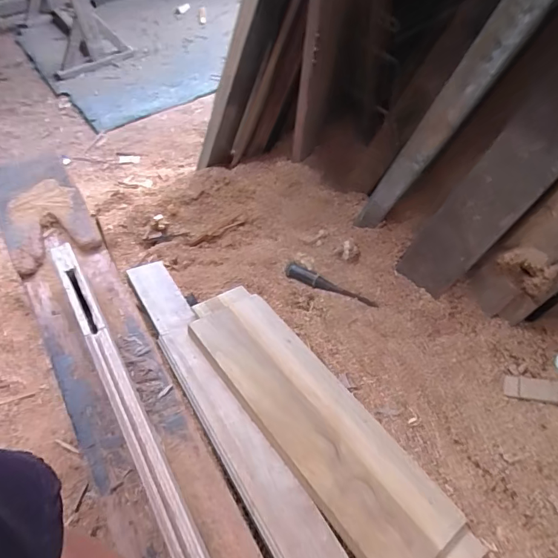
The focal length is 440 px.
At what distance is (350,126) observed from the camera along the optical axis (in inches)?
49.53

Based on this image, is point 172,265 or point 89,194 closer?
point 172,265

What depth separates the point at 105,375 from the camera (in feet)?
2.268

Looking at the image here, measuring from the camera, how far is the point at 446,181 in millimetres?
970

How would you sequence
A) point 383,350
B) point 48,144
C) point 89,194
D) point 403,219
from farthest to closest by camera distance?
point 48,144 > point 89,194 > point 403,219 > point 383,350

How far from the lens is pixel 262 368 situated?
888 mm

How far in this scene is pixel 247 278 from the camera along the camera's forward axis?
1.203 meters

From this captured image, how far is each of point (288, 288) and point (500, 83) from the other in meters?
0.647

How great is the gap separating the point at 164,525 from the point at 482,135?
875 millimetres

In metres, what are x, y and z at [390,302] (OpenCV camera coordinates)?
(0.271, 0.058, 1.067)

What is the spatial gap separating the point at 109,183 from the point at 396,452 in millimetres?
1840

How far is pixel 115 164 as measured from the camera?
2.182m

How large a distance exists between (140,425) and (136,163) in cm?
180.4

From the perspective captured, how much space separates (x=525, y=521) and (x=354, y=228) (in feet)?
2.490

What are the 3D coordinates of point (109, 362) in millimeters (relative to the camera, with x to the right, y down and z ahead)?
(-274, 134, 706)

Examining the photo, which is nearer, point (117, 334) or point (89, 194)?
point (117, 334)

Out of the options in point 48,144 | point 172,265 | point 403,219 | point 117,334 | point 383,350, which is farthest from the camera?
point 48,144

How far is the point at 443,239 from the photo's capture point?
0.974 meters

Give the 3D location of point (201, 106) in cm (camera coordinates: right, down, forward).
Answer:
(-42.1, -94.3, 238.4)

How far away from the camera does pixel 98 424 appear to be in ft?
2.475

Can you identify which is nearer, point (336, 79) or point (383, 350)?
point (383, 350)

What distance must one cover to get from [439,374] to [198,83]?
7.297ft

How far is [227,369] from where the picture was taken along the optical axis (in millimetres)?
889
